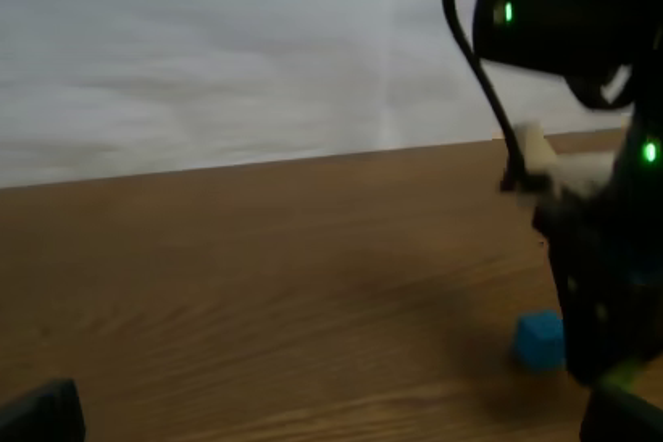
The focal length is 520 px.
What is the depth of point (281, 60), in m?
0.598
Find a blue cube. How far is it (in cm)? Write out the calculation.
Pixel: (539, 350)
Endpoints: (538, 312), (538, 370)
Span in the image = 370 - 312 = 58 px
True span ≈ 3.9 cm
Depth = focal length · true span / span in the image = 520 · 3.9 / 58 = 35.0 cm
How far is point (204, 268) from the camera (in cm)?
45.1
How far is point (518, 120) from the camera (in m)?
0.717
